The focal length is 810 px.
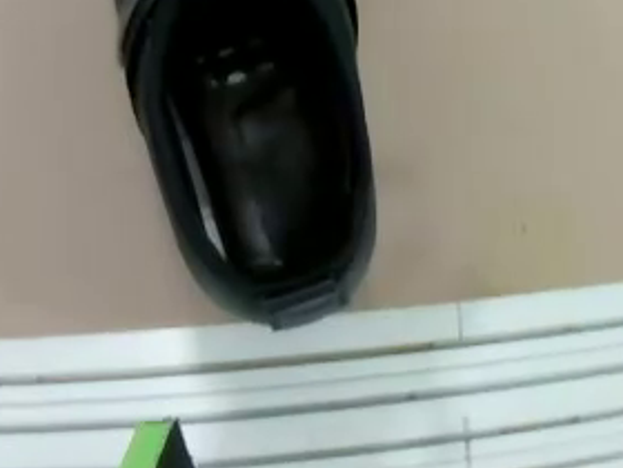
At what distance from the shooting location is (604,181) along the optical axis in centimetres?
34.3

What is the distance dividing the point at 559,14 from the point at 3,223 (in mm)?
259

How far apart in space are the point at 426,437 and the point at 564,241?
0.193m

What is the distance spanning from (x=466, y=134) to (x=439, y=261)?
0.182 feet

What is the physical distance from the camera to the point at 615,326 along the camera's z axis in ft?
1.601

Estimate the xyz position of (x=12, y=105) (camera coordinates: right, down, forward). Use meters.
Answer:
(-0.128, -0.053, 0.327)

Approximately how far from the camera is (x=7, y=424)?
18.67 inches

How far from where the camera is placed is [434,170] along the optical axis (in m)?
0.338

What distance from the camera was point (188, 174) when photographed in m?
0.260

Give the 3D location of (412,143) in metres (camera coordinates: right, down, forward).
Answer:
(0.042, -0.038, 0.337)

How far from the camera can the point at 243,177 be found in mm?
273

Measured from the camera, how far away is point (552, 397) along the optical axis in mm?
489

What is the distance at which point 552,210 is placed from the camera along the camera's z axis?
343mm

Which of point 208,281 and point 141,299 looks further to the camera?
point 141,299

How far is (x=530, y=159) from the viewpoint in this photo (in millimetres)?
340

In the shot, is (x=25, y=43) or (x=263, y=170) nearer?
(x=263, y=170)

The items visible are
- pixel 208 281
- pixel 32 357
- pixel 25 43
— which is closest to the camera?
pixel 208 281

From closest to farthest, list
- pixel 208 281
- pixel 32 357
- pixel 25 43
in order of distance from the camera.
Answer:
1. pixel 208 281
2. pixel 25 43
3. pixel 32 357

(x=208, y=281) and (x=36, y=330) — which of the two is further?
(x=36, y=330)

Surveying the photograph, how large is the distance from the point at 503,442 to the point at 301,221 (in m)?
0.284

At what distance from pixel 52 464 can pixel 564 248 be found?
13.16 inches

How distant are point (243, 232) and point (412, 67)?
0.115 meters

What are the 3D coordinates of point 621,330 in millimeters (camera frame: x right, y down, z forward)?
(197, 64, 488)
